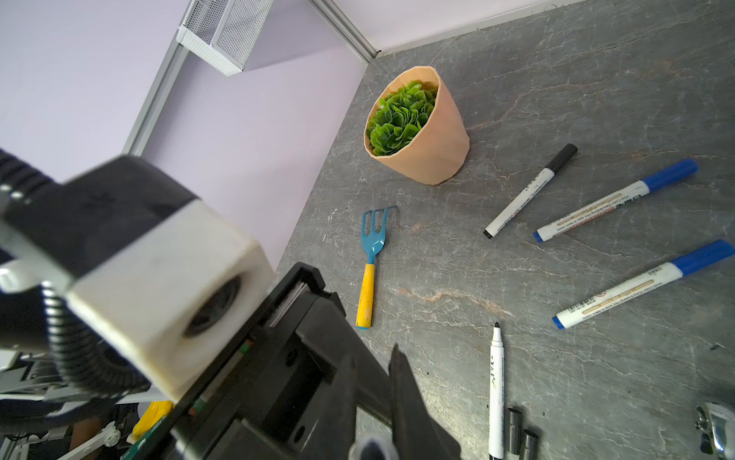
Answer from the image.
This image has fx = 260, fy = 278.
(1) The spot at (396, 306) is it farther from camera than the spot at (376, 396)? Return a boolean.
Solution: true
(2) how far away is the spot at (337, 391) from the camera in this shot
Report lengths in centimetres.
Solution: 7.1 centimeters
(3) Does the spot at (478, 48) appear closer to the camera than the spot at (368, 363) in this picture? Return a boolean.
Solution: false
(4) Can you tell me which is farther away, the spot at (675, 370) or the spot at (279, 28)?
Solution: the spot at (279, 28)
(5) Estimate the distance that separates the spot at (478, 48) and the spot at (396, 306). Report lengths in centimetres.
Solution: 44.7 centimeters
